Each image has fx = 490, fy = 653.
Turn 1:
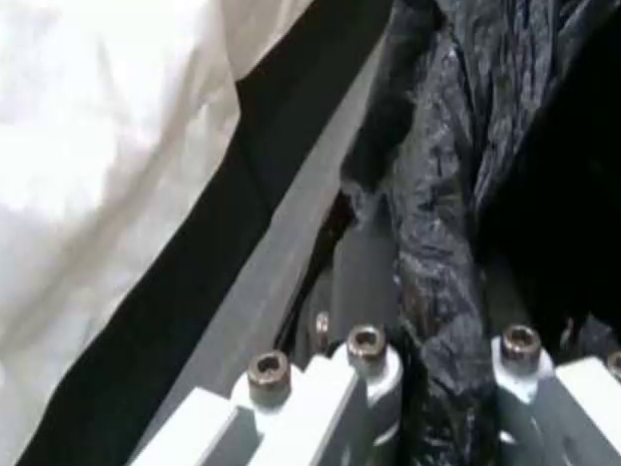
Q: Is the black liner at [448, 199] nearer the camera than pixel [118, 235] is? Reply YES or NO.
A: YES
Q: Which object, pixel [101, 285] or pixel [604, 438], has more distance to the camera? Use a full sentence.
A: Between pixel [101, 285] and pixel [604, 438], the one lying at greater depth is pixel [101, 285].
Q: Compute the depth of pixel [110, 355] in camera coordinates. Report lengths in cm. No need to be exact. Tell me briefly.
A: The range from the camera to pixel [110, 355] is 37 centimetres.
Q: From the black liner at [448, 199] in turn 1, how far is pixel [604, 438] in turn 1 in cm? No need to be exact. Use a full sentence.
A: The 3D distance between the black liner at [448, 199] in turn 1 and pixel [604, 438] in turn 1 comes to 5 centimetres.
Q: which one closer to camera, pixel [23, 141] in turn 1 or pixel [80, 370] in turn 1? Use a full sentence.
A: In the depth comparison of pixel [23, 141] in turn 1 and pixel [80, 370] in turn 1, the closer one is pixel [23, 141] in turn 1.
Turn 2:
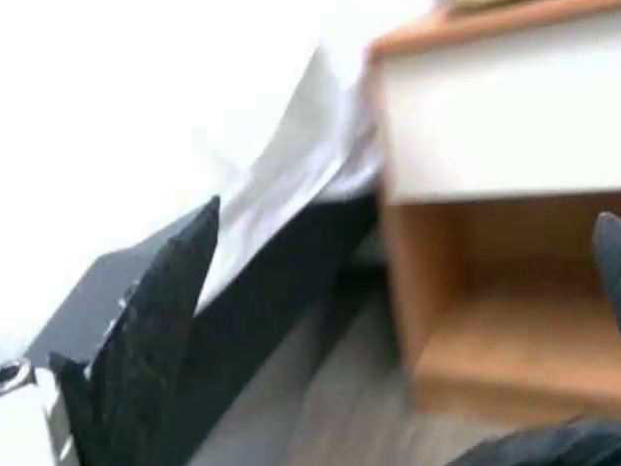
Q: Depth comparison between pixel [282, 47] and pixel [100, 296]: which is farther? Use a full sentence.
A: Of pixel [282, 47] and pixel [100, 296], the more remote from the camera is pixel [282, 47].
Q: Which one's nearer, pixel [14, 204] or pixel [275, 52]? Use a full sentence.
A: Of pixel [14, 204] and pixel [275, 52], the camera is closer to pixel [14, 204].
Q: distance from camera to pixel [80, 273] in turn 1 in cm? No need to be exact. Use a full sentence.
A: Pixel [80, 273] in turn 1 has a depth from the camera of 31 centimetres.
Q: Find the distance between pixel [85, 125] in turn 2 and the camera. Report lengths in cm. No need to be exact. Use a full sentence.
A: The distance from the camera to pixel [85, 125] in turn 2 is 34 centimetres.
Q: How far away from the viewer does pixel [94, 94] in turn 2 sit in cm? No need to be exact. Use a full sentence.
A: Pixel [94, 94] in turn 2 appears at a camera distance of 35 centimetres.
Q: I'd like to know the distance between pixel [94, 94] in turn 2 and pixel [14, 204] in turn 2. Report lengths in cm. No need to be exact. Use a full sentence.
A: Measured point to point, pixel [94, 94] in turn 2 and pixel [14, 204] in turn 2 are 8 centimetres apart.
